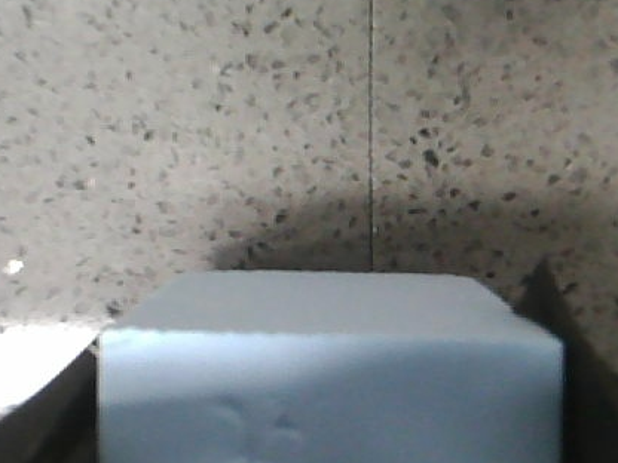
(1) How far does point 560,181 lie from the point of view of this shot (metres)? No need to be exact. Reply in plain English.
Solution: The distance from the camera to point 560,181 is 0.16 m.
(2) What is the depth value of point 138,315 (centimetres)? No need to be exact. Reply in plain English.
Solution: From the viewpoint of this photo, point 138,315 is 10 cm away.
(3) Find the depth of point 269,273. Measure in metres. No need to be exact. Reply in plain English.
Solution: Point 269,273 lies at roughly 0.14 m from the camera.
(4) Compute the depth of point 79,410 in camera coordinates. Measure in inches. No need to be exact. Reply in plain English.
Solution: From where the picture was taken, point 79,410 is about 4 in away.
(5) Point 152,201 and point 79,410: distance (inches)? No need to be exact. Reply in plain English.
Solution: Point 152,201 and point 79,410 are 3 in apart.
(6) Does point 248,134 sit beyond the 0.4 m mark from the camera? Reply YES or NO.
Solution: NO
